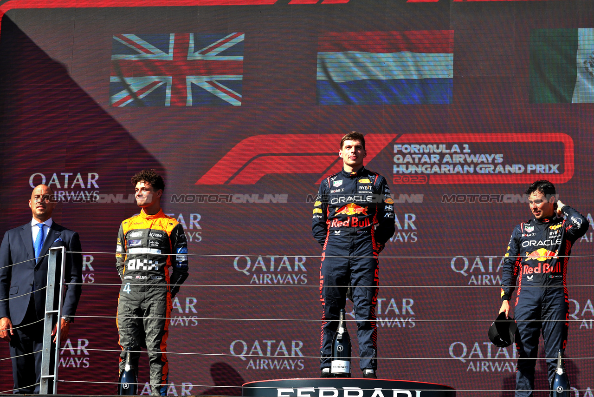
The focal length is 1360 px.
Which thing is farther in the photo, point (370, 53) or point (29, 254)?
point (370, 53)

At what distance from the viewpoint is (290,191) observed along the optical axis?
416 inches

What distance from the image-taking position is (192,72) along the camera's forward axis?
11.0 m

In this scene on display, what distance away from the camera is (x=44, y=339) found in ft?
20.6

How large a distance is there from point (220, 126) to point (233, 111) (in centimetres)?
16

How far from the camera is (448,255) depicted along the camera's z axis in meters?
10.1

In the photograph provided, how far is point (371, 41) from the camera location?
10.8m

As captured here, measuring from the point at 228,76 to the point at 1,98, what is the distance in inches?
76.0

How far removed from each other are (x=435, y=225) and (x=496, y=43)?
1.54 metres

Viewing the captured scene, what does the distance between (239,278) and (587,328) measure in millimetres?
2617

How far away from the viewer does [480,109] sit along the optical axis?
1046cm

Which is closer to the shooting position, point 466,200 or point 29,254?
point 29,254

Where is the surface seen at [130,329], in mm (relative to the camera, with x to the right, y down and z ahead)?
(-951, 748, 7777)

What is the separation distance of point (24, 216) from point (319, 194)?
359 cm

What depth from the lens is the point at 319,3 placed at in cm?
1105

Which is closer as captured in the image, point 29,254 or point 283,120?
point 29,254

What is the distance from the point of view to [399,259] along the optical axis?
10.3 meters

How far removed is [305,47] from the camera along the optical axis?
1095 centimetres

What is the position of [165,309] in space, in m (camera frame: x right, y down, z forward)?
(-0.75, 0.63, 7.81)

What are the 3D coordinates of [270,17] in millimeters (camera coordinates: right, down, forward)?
(-213, -1468, 11078)

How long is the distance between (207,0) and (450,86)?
7.16 ft
